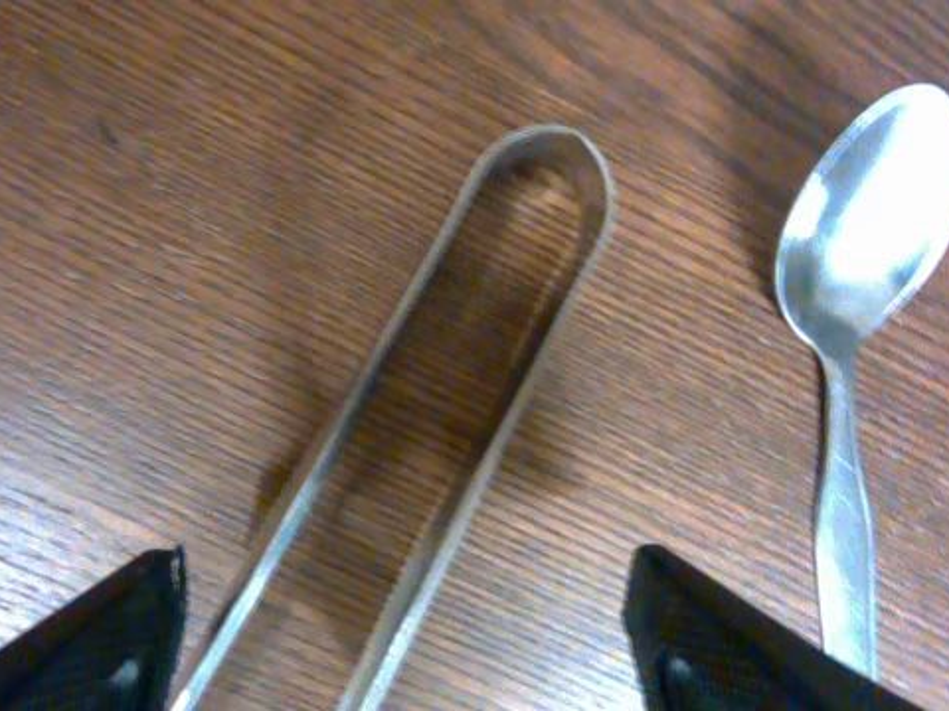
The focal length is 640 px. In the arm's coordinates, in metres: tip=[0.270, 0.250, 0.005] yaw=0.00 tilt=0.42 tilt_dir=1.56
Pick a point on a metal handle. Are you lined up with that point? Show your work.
Metal handle: pixel (845, 520)
Going straight down, the gripper lands at: (403, 544)
Gap right in the picture ≈ 0.080 m
Gap up in the picture ≈ 0.004 m
Picture right, in the arm's axes = (cos(yaw), sin(yaw)) = (cos(0.00), sin(0.00)) = (1.000, 0.000)
Picture up, in the arm's axes = (-sin(yaw), cos(yaw)) = (0.000, 1.000)
Move = gap right × picture right + gap up × picture up = 0.080 × (1.000, 0.000) + 0.004 × (0.000, 1.000) = (0.080, 0.004) m
Target = tip + move = (0.270, 0.250) + (0.080, 0.004) = (0.350, 0.254) m
Distance to move = √(0.080² + 0.004²) = 0.080 m
Lined up (within 0.02 m)? 0.080 ≥ 0.02, so no
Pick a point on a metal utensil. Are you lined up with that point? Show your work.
Metal utensil: pixel (554, 147)
Going straight down, the gripper lands at: (403, 544)
Gap right in the picture ≈ 0.025 m
Gap up in the picture ≈ 0.070 m
Picture right, in the arm's axes = (cos(yaw), sin(yaw)) = (cos(0.00), sin(0.00)) = (1.000, 0.000)
Picture up, in the arm's axes = (-sin(yaw), cos(yaw)) = (0.000, 1.000)
Move = gap right × picture right + gap up × picture up = 0.025 × (1.000, 0.000) + 0.070 × (0.000, 1.000) = (0.025, 0.070) m
Target = tip + move = (0.270, 0.250) + (0.025, 0.070) = (0.295, 0.320) m
Distance to move = √(0.025² + 0.070²) = 0.074 m
Lined up (within 0.02 m)? 0.074 ≥ 0.02, so no
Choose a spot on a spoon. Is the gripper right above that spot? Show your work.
Spoon: pixel (874, 214)
Going straight down, the gripper lands at: (403, 544)
Gap right in the picture ≈ 0.072 m
Gap up in the picture ≈ 0.057 m
Picture right, in the arm's axes = (cos(yaw), sin(yaw)) = (cos(0.00), sin(0.00)) = (1.000, 0.000)
Picture up, in the arm's axes = (-sin(yaw), cos(yaw)) = (0.000, 1.000)
Move = gap right × picture right + gap up × picture up = 0.072 × (1.000, 0.000) + 0.057 × (0.000, 1.000) = (0.072, 0.057) m
Target = tip + move = (0.270, 0.250) + (0.072, 0.057) = (0.342, 0.307) m
Distance to move = √(0.072² + 0.057²) = 0.092 m
Lined up (within 0.02 m)? 0.092 ≥ 0.02, so no
